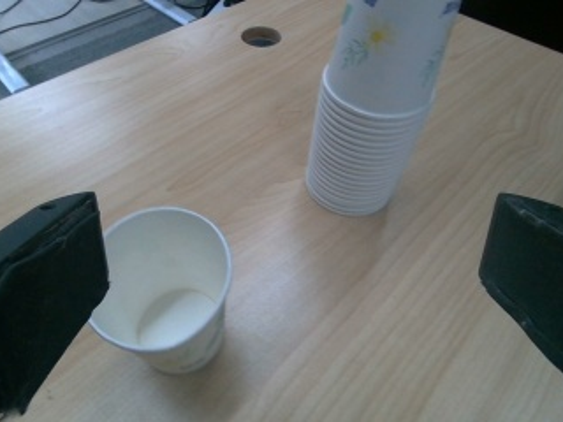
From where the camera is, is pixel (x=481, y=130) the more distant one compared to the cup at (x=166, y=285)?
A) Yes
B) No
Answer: A
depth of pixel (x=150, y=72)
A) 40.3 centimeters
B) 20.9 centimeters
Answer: A
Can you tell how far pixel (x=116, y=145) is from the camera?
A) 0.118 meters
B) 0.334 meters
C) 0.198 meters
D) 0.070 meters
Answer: B
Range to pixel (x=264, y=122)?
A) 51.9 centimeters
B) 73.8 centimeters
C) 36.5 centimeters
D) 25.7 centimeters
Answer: C
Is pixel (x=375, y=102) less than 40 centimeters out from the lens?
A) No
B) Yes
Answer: B
